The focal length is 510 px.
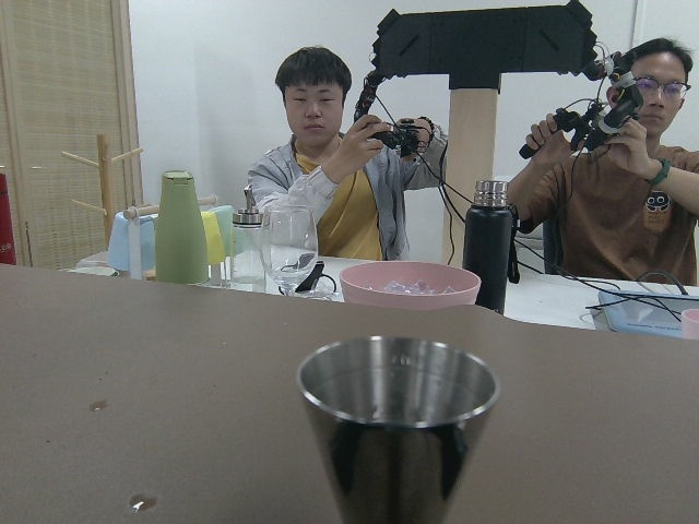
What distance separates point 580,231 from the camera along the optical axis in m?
1.475

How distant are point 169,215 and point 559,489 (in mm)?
565

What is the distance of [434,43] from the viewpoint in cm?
104.7

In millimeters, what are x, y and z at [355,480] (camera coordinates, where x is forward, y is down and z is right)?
(110, 47, 1)

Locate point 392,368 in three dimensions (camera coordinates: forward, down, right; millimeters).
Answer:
(142, 29, 12)

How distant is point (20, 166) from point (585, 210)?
66.24 inches

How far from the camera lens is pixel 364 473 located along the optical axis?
4.23 inches

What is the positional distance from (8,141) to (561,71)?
1504 millimetres

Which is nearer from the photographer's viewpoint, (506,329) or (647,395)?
(647,395)

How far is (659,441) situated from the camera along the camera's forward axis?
305 mm

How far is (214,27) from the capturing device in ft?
8.244

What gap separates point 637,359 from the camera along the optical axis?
1.388ft

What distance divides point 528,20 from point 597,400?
2.837ft

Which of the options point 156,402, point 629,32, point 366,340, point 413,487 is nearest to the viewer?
point 413,487

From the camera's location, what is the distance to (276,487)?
0.846 feet

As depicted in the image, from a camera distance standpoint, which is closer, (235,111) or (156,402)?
(156,402)

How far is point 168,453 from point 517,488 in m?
0.189

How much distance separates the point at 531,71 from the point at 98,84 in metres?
1.450

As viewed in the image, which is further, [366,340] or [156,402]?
[156,402]

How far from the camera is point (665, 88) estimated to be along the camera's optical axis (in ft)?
4.437

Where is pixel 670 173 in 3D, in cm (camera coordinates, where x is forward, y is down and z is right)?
(117.3, -21.3, 74.1)

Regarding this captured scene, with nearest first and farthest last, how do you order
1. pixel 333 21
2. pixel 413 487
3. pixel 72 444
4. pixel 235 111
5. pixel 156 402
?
pixel 413 487 < pixel 72 444 < pixel 156 402 < pixel 333 21 < pixel 235 111

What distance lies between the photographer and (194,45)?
2.555m
